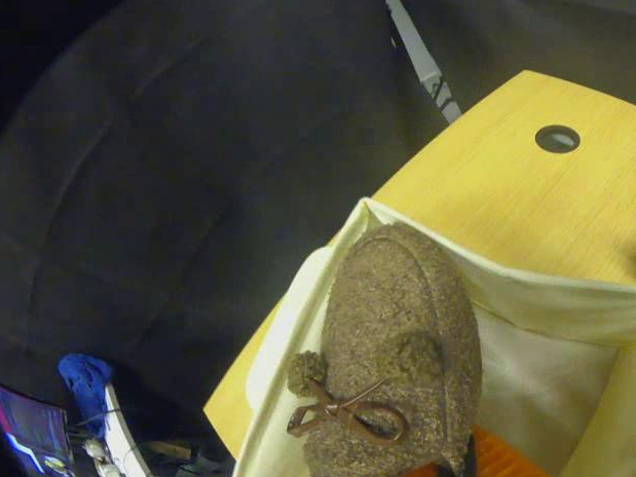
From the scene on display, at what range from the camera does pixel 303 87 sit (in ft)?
2.18

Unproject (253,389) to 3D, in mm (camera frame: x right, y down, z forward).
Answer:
(-106, 224, 423)

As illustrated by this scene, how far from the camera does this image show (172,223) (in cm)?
71.9

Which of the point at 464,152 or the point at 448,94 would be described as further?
the point at 448,94

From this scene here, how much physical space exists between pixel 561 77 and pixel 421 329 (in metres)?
0.61

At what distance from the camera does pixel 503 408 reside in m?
0.22

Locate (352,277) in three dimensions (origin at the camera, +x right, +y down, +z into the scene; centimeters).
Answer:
(1.5, 1.9, 14.7)

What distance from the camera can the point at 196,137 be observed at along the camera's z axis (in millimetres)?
634

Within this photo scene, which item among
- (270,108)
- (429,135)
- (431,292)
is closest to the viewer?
(431,292)

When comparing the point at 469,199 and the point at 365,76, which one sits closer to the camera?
the point at 469,199

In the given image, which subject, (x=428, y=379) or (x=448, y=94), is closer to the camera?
(x=428, y=379)

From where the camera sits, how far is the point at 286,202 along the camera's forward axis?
2.734 feet

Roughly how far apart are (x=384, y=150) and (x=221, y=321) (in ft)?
2.28

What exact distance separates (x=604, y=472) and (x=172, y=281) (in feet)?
2.88

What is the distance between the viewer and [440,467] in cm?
8.3

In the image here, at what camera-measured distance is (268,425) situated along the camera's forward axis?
177 millimetres

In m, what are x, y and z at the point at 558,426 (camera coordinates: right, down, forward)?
(0.190, 0.181, 0.186)

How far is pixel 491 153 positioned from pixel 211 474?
161.9 cm

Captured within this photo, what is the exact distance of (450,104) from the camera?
975mm

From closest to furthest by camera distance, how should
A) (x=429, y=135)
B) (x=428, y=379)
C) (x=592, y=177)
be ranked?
1. (x=428, y=379)
2. (x=592, y=177)
3. (x=429, y=135)

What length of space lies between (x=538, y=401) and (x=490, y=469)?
0.661ft

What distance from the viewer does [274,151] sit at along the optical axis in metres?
0.74

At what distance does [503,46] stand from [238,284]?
883 millimetres
